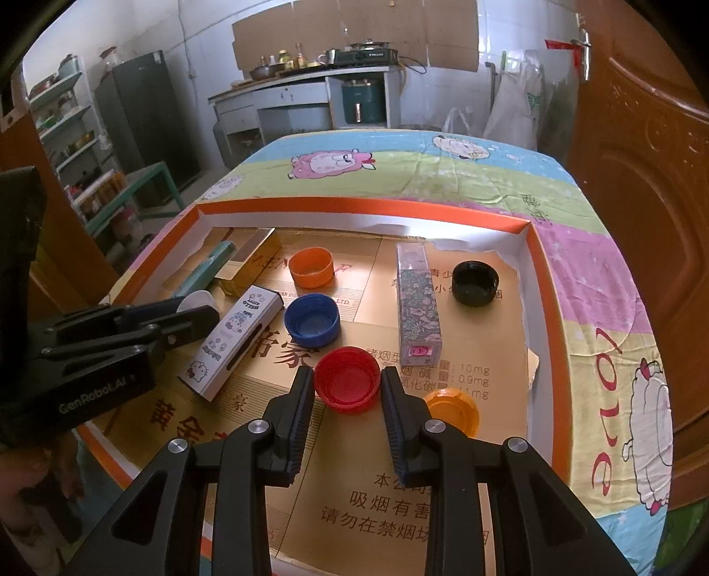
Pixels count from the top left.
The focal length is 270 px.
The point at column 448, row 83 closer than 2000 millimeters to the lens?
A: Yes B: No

A

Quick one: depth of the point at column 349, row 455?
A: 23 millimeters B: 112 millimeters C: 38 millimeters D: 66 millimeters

B

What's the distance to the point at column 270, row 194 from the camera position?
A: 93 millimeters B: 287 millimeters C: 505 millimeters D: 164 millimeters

B

